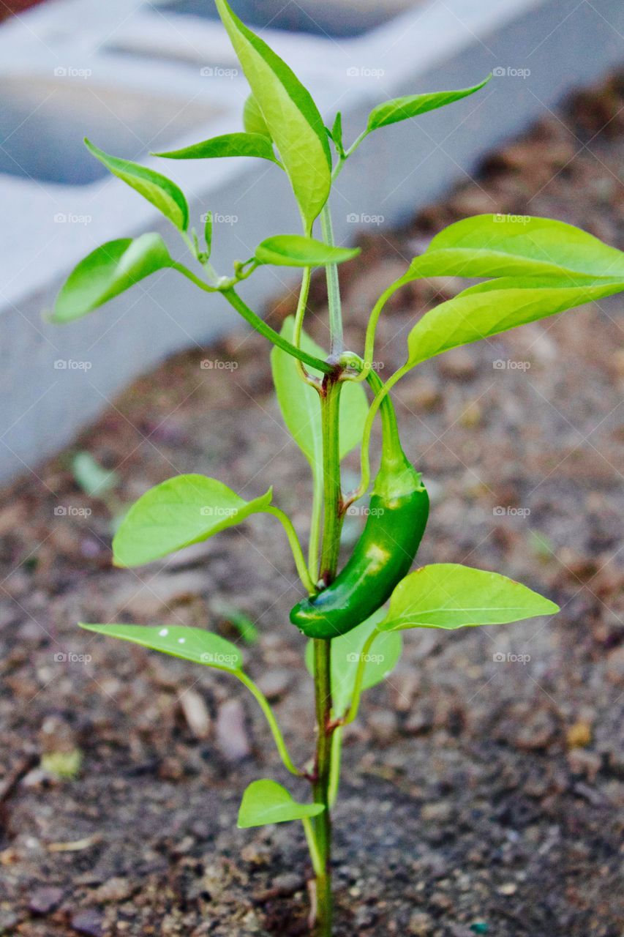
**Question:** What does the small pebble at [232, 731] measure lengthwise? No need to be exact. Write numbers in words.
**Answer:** One inch

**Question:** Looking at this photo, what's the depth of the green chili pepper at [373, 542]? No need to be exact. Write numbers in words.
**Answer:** Seventeen inches

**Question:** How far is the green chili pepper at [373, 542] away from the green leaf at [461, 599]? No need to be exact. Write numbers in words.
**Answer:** One inch

